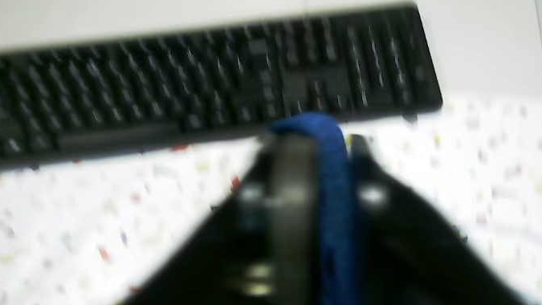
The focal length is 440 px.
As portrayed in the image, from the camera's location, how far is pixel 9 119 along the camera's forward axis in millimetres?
464

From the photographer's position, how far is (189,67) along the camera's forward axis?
474mm

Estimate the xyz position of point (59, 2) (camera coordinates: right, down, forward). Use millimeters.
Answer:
(-241, -170, 564)

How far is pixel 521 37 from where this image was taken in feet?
1.515

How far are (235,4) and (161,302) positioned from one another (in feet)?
1.644

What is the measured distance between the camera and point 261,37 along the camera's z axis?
0.484m

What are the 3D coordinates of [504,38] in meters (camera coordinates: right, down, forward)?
(0.252, -0.122, 0.463)

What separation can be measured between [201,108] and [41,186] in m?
0.166

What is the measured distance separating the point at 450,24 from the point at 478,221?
233mm

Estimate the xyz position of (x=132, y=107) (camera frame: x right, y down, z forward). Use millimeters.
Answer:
(-132, -41, 456)

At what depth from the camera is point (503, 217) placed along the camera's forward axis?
0.363m

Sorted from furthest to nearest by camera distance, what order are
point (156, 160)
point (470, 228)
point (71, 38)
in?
point (71, 38), point (156, 160), point (470, 228)

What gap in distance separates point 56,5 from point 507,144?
1.706 feet

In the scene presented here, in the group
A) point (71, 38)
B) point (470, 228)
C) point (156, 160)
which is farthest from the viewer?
point (71, 38)

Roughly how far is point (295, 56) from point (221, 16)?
4.42 inches

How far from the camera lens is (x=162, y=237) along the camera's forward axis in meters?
0.398

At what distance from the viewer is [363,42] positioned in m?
0.468

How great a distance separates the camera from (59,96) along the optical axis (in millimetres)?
471

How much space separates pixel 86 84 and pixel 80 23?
105 millimetres

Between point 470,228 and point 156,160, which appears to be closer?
point 470,228

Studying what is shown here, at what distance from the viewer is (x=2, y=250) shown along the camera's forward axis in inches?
16.24

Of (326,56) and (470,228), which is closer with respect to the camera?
(470,228)

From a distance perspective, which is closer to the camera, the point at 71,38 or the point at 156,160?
the point at 156,160
